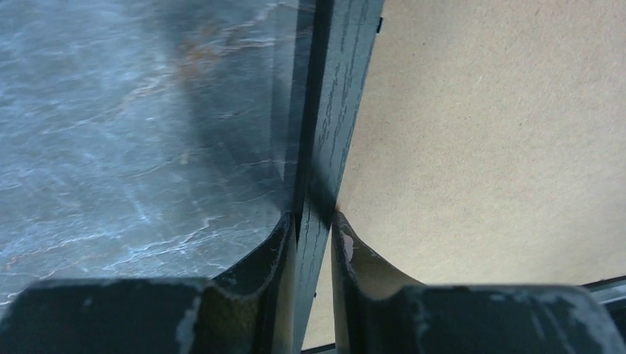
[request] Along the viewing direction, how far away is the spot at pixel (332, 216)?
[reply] 0.14 metres
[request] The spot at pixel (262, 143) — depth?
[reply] 0.12 metres
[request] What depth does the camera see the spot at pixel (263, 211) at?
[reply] 0.15 metres
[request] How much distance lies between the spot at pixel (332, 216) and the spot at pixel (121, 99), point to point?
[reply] 0.09 metres
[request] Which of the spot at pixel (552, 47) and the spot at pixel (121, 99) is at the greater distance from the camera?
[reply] The spot at pixel (552, 47)
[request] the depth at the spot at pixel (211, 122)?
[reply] 0.11 metres
